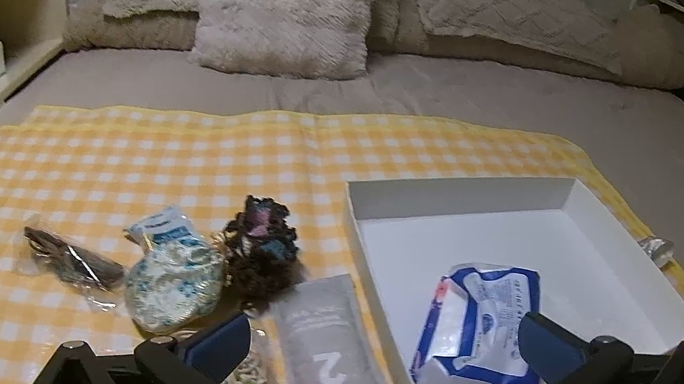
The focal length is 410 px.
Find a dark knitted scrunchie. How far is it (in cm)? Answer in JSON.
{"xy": [262, 253], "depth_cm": 32.2}
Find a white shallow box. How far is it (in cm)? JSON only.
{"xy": [564, 198], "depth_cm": 51.7}
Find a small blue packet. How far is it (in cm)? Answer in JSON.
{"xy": [159, 225], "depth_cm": 36.3}
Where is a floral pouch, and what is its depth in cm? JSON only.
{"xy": [175, 285], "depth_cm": 27.9}
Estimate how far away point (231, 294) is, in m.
0.338
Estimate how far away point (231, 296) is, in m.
0.336
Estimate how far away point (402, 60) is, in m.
0.900
